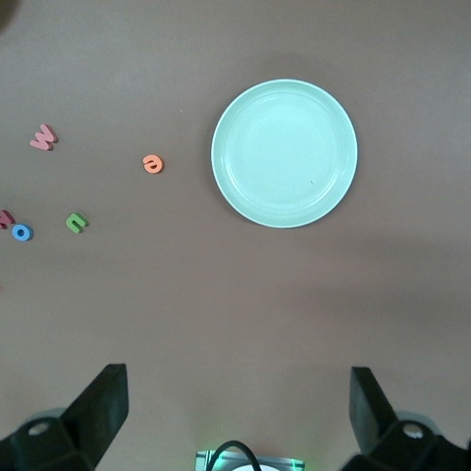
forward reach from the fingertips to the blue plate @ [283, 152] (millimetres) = 386
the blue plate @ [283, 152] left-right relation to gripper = right
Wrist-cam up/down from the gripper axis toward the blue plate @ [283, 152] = up
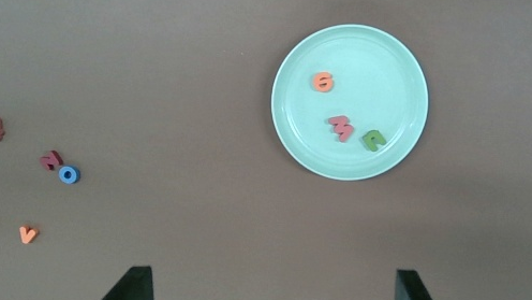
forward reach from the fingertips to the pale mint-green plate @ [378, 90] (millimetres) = 387
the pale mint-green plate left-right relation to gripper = right
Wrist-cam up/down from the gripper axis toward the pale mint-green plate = up
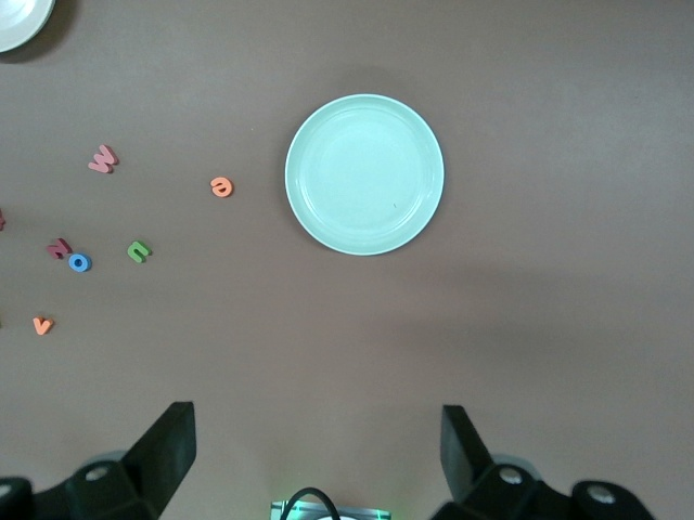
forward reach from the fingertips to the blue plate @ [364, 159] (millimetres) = 392
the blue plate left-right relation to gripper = right
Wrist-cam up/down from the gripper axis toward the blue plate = up
